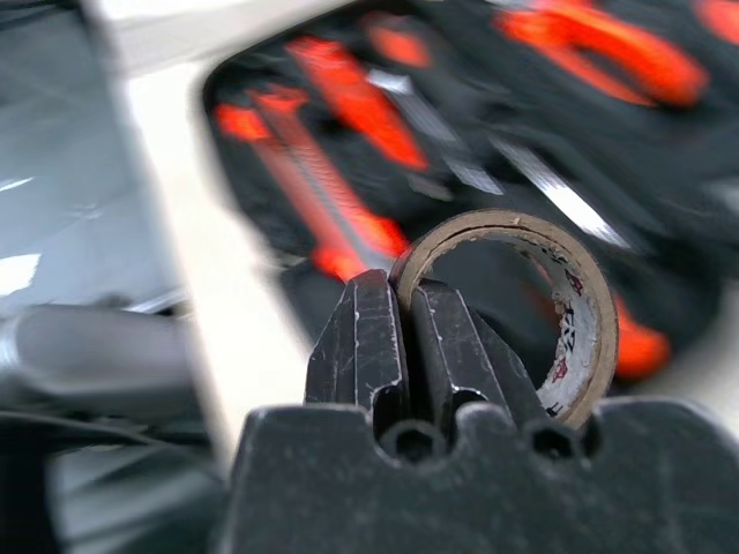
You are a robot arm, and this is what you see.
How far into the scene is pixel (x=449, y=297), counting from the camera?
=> 8.0 centimeters
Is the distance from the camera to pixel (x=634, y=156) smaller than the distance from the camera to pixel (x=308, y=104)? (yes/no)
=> Yes
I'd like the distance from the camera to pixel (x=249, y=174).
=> 20.5 centimeters
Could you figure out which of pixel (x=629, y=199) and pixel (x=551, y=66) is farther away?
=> Pixel (x=551, y=66)
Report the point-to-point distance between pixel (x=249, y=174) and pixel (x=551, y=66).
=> 14.8 centimeters
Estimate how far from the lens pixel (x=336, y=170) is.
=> 20.5 centimeters
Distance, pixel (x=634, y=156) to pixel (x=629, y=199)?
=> 1.8 centimeters
